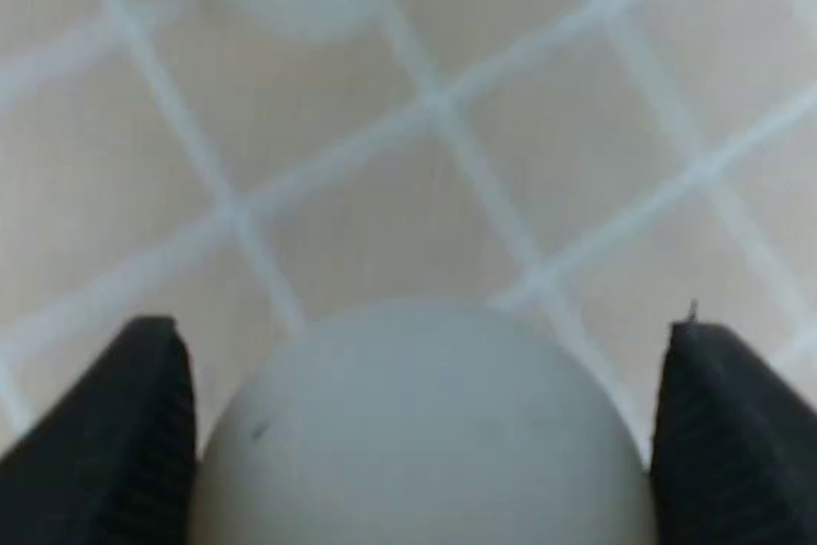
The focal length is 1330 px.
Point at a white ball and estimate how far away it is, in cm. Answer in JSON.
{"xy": [421, 463], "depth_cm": 10.5}
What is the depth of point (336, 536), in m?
0.10
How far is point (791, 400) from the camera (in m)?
0.10
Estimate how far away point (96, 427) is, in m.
0.10
